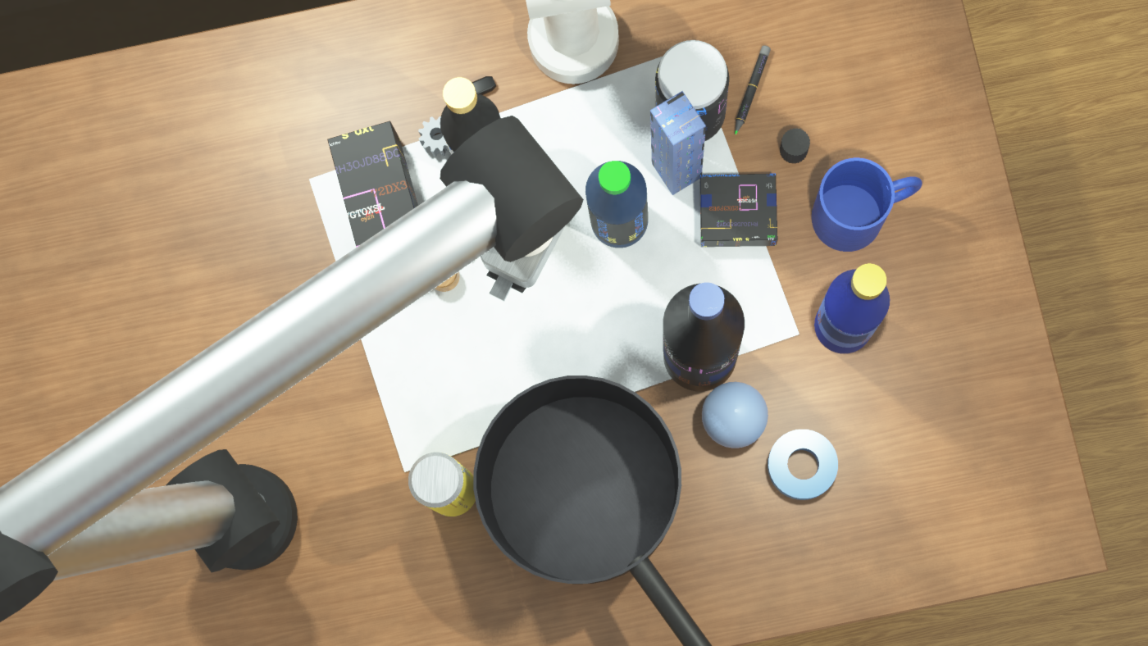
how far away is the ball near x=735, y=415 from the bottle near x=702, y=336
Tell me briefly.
Measured in 3D, the distance from the bottle near x=702, y=336 to the ball near x=735, y=415 is 0.17 metres.
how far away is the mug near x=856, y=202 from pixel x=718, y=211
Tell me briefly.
Measured in 3D, the distance from pixel x=718, y=211 to the mug near x=856, y=202 is 0.15 metres.
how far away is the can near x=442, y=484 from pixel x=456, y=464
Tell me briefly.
Measured in 3D, the distance from pixel x=456, y=464 to the can near x=442, y=484 is 0.02 metres.
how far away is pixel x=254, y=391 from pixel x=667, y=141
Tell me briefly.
Measured in 3D, the distance from pixel x=667, y=141 to pixel x=254, y=391 is 0.52 metres.
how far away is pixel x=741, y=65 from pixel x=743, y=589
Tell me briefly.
Measured in 3D, the distance from pixel x=743, y=589 to pixel x=741, y=65 is 0.55 metres.
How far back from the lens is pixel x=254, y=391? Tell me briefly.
Seen from the camera, pixel x=254, y=391 lies at a depth of 1.30 metres.
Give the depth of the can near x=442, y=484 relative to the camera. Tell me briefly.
The camera is separated from the can near x=442, y=484 by 1.62 metres.
